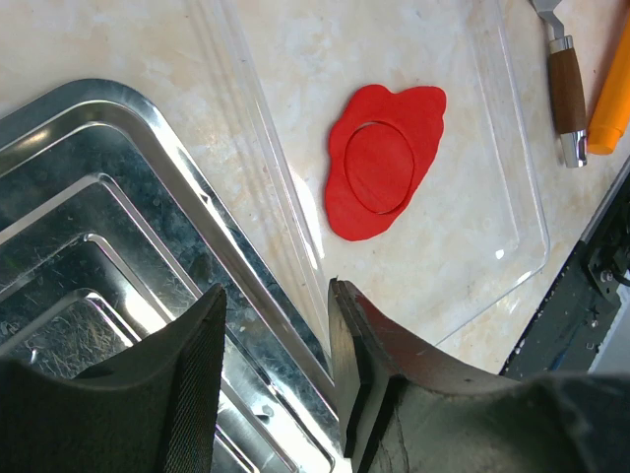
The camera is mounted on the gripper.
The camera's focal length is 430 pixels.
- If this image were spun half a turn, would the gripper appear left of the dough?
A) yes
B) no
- B
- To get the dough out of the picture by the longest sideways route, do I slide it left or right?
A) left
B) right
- A
